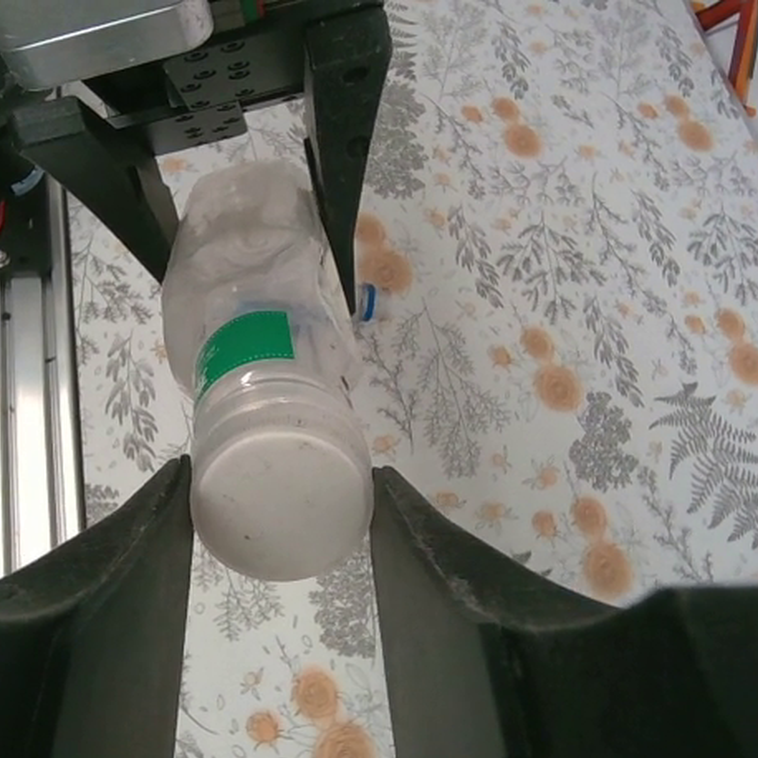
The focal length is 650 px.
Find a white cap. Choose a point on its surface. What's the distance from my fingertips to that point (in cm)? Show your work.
Where the fingertips would meet: at (285, 478), depth: about 14.9 cm
White cap: at (283, 487), depth: about 13.6 cm
Forward = object depth - fingertip depth = 13.6 - 14.9 = -1.3 cm
Right of the fingertips: about 0.0 cm
Down from the fingertips: about 0.0 cm
Distance = sqrt(forward^2 + right^2 + down^2) = sqrt((-1.3)^2 + 0.0^2 + 0.0^2) = 1.3 cm
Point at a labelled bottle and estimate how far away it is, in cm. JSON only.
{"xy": [259, 326], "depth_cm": 17.1}
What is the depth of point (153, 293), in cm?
51.0
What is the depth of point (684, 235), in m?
0.624
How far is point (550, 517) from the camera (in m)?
0.495
